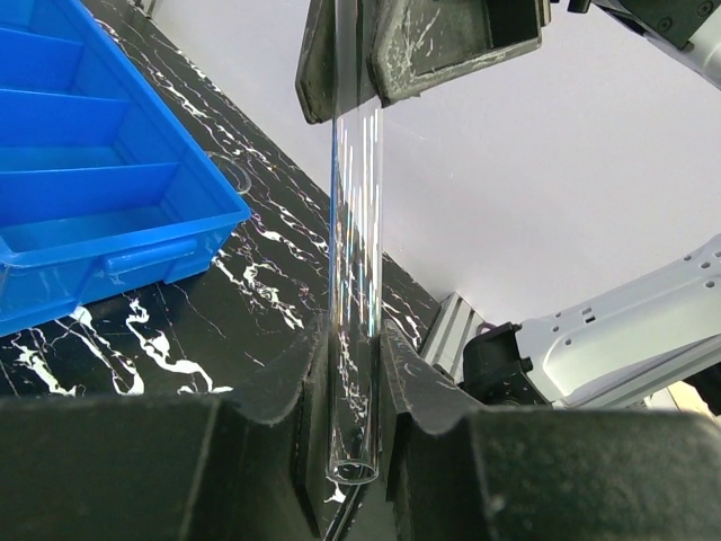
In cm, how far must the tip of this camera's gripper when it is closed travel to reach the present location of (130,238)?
21.5

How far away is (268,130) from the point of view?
2.342 feet

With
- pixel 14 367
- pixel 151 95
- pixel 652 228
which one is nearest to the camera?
pixel 14 367

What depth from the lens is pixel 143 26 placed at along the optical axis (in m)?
0.66

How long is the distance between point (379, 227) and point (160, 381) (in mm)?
279

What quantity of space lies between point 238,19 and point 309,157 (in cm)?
24.6

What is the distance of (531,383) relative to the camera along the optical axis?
37.8cm

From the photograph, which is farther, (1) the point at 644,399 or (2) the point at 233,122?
(1) the point at 644,399

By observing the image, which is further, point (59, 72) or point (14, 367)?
point (59, 72)

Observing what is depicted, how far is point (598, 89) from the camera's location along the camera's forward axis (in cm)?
57.4

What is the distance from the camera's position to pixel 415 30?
0.12 metres

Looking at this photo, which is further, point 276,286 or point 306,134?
point 306,134

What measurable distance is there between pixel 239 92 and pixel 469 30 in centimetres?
67.5

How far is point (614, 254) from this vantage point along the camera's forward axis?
647 millimetres

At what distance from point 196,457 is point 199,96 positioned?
2.285 feet

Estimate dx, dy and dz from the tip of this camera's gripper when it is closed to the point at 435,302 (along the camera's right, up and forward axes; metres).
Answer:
(0.117, -0.025, 0.542)

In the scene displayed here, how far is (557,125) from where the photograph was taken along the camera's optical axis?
607 mm

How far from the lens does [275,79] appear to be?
28.29 inches

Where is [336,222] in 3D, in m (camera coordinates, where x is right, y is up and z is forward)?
(-0.007, 0.015, 0.124)

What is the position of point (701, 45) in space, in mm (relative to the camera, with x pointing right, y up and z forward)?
(172, 116, 221)

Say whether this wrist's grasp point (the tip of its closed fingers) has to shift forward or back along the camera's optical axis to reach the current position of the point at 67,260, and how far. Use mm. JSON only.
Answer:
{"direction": "forward", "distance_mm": 105}

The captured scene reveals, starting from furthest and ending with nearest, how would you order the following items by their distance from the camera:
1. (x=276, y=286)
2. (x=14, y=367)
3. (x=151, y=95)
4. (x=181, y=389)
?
(x=276, y=286)
(x=151, y=95)
(x=181, y=389)
(x=14, y=367)

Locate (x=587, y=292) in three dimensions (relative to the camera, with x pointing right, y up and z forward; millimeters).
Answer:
(351, -28, 681)

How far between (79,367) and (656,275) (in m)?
0.44

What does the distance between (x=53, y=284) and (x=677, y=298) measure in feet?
1.44

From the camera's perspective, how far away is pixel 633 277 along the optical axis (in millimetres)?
651

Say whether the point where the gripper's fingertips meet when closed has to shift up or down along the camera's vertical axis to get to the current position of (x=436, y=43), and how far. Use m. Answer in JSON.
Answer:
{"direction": "up", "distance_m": 0.086}
